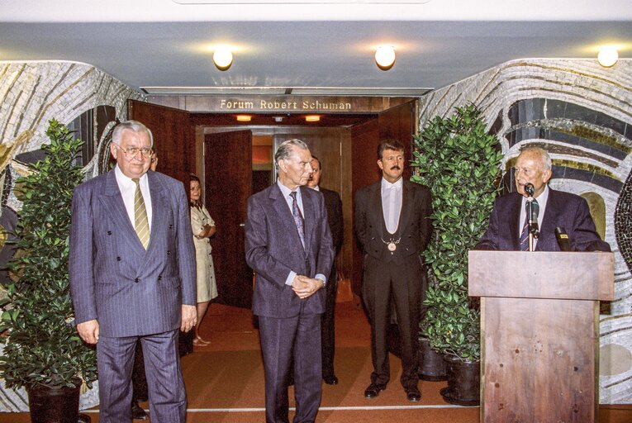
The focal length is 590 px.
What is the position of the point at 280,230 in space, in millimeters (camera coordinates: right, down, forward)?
(-217, 119, 3619)

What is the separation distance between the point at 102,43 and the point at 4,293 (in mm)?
2109

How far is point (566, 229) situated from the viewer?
11.1ft

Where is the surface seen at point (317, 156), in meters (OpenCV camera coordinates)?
(0.03, -0.96, 10.34)

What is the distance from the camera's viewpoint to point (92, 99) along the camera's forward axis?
16.4ft

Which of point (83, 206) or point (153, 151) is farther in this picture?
point (153, 151)

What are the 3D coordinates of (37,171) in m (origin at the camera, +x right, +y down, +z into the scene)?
(-1.98, -0.28, 4.20)

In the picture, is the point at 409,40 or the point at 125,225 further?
the point at 409,40

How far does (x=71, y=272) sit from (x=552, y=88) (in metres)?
3.92

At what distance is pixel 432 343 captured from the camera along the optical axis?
4973 millimetres

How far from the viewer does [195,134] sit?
9.77 meters

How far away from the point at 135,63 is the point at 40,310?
7.26 ft

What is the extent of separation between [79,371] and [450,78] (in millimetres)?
4189

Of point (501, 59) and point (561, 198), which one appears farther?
point (501, 59)

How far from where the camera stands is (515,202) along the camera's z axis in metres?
3.58

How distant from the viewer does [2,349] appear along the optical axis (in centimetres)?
447

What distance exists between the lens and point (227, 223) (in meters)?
9.15

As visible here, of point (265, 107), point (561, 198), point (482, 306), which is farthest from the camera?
point (265, 107)

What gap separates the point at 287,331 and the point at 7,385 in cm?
207

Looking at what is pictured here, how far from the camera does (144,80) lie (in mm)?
5871

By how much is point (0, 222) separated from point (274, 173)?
230 inches

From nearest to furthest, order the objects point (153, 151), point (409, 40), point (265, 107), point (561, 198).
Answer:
point (561, 198) < point (409, 40) < point (153, 151) < point (265, 107)

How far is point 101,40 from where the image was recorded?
421 centimetres
